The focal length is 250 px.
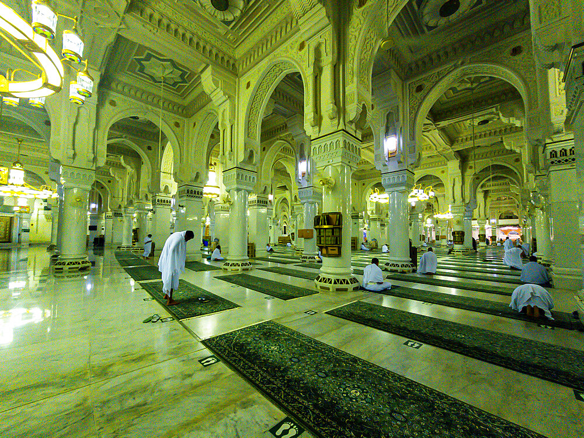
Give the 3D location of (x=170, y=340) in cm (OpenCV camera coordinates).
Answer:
(-118, 118, 242)

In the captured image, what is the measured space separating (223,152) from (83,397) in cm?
684

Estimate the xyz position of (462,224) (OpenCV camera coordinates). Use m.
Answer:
(9.02, 0.29, 13.19)

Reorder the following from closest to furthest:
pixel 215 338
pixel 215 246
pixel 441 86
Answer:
pixel 215 338 < pixel 441 86 < pixel 215 246

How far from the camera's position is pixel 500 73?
6254mm

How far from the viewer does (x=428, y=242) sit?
2716 cm

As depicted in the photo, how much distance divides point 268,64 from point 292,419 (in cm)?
723

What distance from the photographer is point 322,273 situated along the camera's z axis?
507 centimetres

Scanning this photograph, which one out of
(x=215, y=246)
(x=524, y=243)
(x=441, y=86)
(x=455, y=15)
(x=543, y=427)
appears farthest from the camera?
(x=524, y=243)

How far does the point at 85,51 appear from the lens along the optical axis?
5.86m

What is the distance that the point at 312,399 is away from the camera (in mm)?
1592

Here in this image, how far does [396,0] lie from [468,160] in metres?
11.9

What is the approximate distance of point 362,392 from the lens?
166 cm

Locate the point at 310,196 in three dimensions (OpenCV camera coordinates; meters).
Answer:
(0.82, -0.97, 10.78)

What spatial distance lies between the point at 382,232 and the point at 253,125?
50.2 feet

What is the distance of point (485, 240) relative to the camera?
22.8 m

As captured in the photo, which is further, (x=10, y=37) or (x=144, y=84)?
(x=144, y=84)

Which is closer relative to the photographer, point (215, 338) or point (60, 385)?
point (60, 385)

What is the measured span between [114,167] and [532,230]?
24568 mm

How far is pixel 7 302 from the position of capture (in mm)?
3510

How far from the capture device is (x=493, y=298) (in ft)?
14.0

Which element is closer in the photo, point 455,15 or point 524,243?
point 455,15

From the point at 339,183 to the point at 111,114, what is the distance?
782 cm
